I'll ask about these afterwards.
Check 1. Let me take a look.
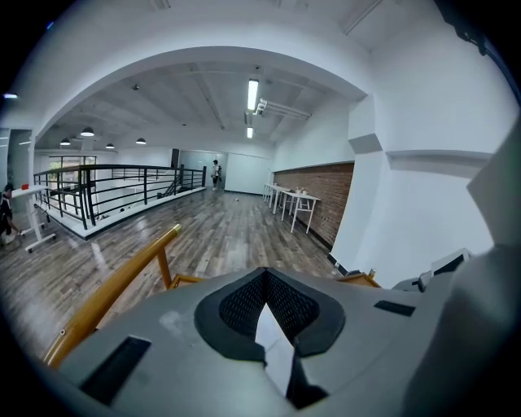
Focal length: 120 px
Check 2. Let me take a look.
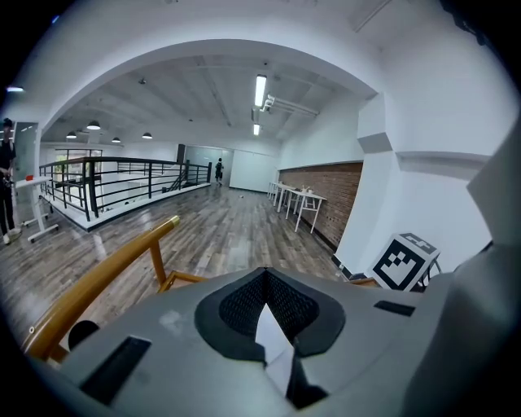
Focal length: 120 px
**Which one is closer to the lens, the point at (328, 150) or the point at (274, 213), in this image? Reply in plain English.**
Out of the point at (328, 150) and the point at (274, 213), closest to the camera is the point at (328, 150).

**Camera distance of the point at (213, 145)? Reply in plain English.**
The distance between the lens and the point at (213, 145) is 5.02 meters.

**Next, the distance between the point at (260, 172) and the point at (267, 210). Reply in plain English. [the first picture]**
A straight line from the point at (260, 172) to the point at (267, 210) would be 2.66 meters long.

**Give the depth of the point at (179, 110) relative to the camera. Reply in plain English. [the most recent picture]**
The point at (179, 110) appears at a camera distance of 3.81 meters.

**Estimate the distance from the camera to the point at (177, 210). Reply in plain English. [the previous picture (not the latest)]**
The distance from the camera to the point at (177, 210) comes out to 2.62 meters.

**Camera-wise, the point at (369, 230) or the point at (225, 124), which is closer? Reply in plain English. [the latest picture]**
The point at (369, 230) and the point at (225, 124) differ in depth, and the closer of them is the point at (369, 230).

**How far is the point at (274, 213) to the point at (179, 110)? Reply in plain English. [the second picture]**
The distance from the point at (274, 213) to the point at (179, 110) is 5.79 meters.

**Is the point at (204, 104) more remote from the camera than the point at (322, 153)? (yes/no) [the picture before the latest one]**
Yes.

